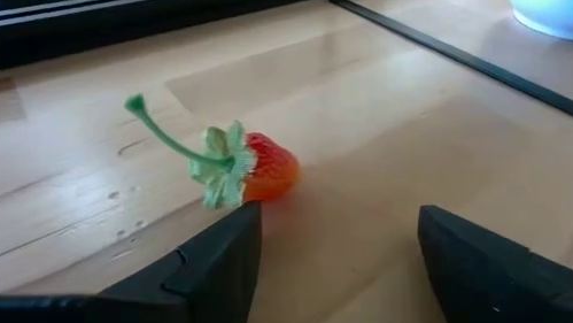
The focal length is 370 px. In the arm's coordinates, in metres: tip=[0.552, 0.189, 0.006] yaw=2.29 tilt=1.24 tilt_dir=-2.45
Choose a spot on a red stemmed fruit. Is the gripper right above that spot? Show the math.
Red stemmed fruit: pixel (266, 169)
Spot straight below the gripper: (336, 243)
Error right in the picture: about -0.024 m
Error up in the picture: about 0.017 m
Picture right, in the arm's axes = (cos(yaw), sin(yaw)) = (cos(2.29), sin(2.29)) = (-0.659, 0.752)
Picture up, in the arm's axes = (-sin(yaw), cos(yaw)) = (-0.752, -0.659)
Move = error right * picture right + error up * picture up = -0.024 * (-0.659, 0.752) + 0.017 * (-0.752, -0.659) = (0.003, -0.029) m
New position = tip + move = (0.552, 0.189) + (0.003, -0.029) = (0.555, 0.160) m
Length of the move = sqrt(0.003^2 + (-0.029)^2) = 0.029 m
Lined up (within 0.02 m)? 0.029 >= 0.02, so no
